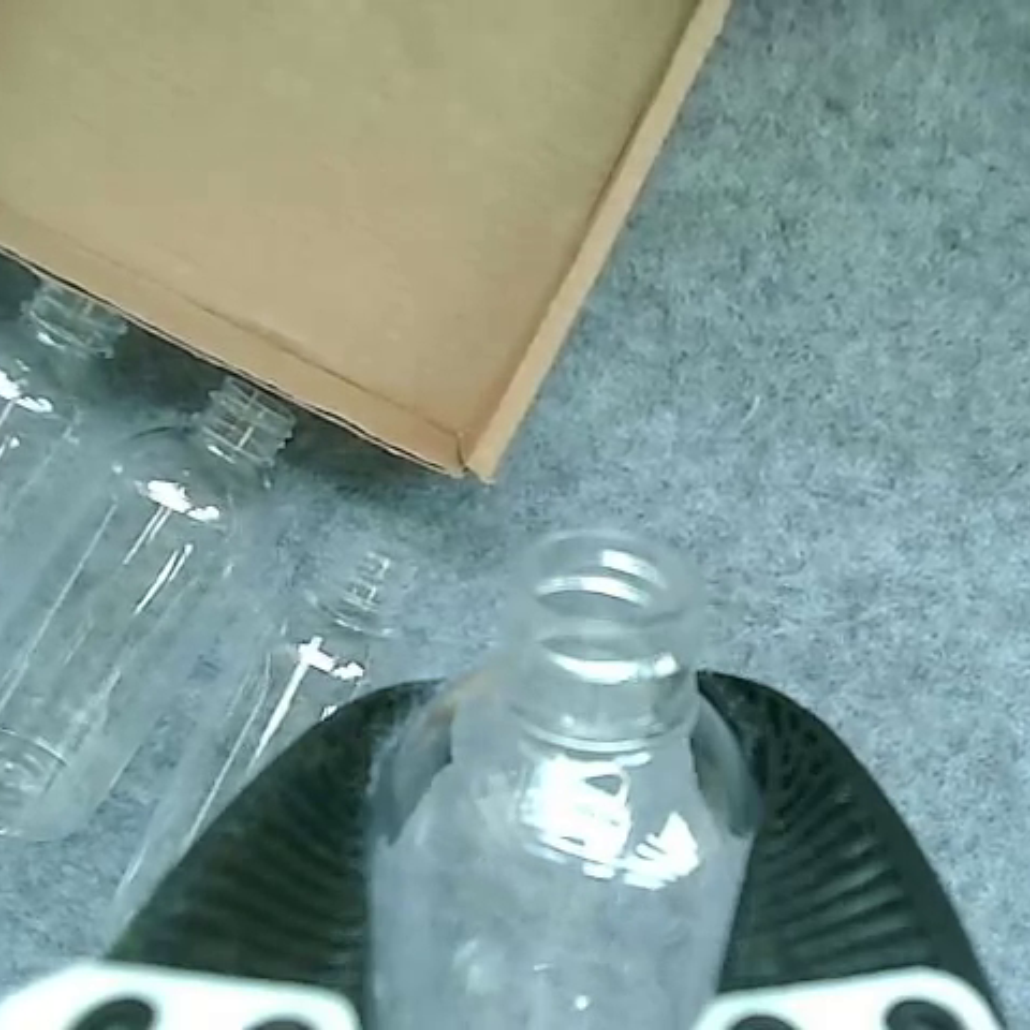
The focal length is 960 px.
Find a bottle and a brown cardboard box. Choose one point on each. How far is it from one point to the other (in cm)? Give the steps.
Bottle: at (67, 692), depth: about 24.5 cm
Brown cardboard box: at (363, 202), depth: about 22.9 cm
Difference across the image: about 14.2 cm
Depth difference = 24.5 - 22.9 = 1.6 cm
Distance = sqrt(difference across the image^2 + depth difference^2) = sqrt(14.2^2 + 1.6^2) = 14.3 cm
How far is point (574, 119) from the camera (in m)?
0.23
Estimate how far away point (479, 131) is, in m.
0.23
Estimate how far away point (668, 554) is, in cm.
24.6
